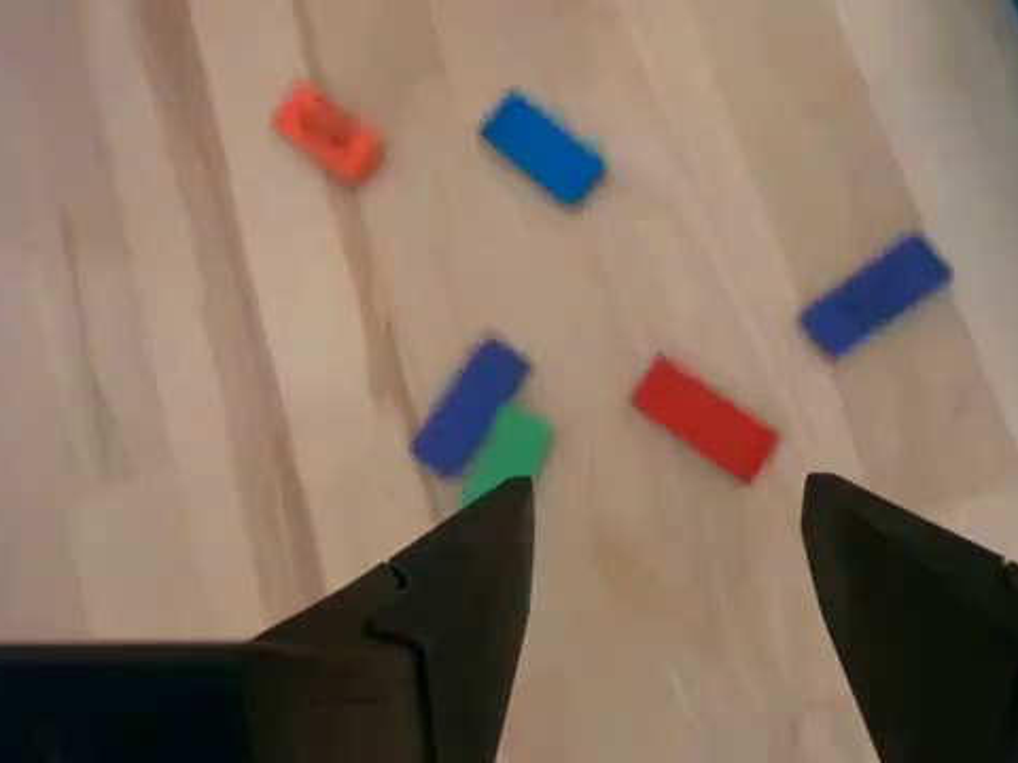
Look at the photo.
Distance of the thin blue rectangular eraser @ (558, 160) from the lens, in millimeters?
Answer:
Approx. 243 millimeters
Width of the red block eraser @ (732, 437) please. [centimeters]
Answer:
Approx. 1.9 centimeters
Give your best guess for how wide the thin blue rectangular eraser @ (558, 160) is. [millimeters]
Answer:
Approx. 20 millimeters
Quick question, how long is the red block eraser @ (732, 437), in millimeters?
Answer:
Approx. 48 millimeters
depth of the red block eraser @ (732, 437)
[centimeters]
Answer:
Approx. 22.5 centimeters
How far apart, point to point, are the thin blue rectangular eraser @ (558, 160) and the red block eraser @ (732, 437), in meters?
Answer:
Approx. 0.115 meters
